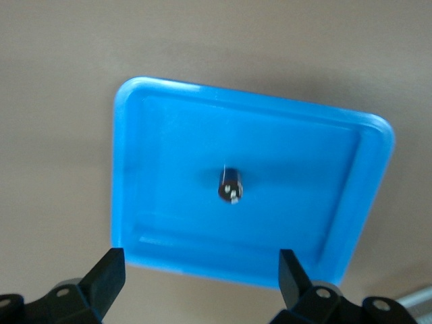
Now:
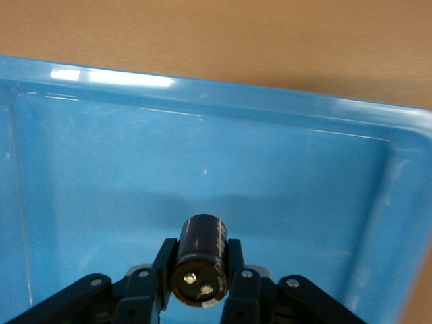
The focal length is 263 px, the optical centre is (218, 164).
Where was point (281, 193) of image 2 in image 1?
[294, 160]
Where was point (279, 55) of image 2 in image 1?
[298, 81]
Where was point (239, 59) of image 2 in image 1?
[276, 82]
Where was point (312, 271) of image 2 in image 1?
[310, 208]
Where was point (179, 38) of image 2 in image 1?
[243, 70]
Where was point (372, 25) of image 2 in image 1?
[350, 67]
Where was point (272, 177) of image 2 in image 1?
[289, 150]
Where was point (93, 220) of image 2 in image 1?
[181, 172]
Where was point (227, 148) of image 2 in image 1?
[264, 132]
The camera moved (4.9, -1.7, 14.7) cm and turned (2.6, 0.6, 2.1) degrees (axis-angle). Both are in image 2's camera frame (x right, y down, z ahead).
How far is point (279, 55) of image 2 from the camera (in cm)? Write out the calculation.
Same point in image 1: (298, 81)
Lens distortion: small
With the camera's turn undone = (298, 81) rotated by (-2.6, -0.6, -2.1) degrees = (291, 91)
Disparity in y = 91 - 55 = 36 px
Pixels from centre = 91 - 164 = -73 px
Depth = (focal length × move down - pixels from centre × move ahead) / disparity = (263 × (-1.7) - (-73) × 14.7) / 36 = (-447.1 - (-1073.1)) / 36 = 626 / 36 = 17.4 cm
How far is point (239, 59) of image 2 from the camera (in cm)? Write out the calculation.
Same point in image 1: (276, 82)
Lens distortion: small
With the camera's turn undone = (276, 82) rotated by (-2.6, -0.6, -2.1) degrees = (270, 93)
Disparity in y = 93 - 59 = 34 px
Pixels from centre = 93 - 164 = -71 px
Depth = (focal length × move down - pixels from centre × move ahead) / disparity = (263 × (-1.7) - (-71) × 14.7) / 34 = (-447.1 - (-1043.7)) / 34 = 596.6 / 34 = 17.5 cm
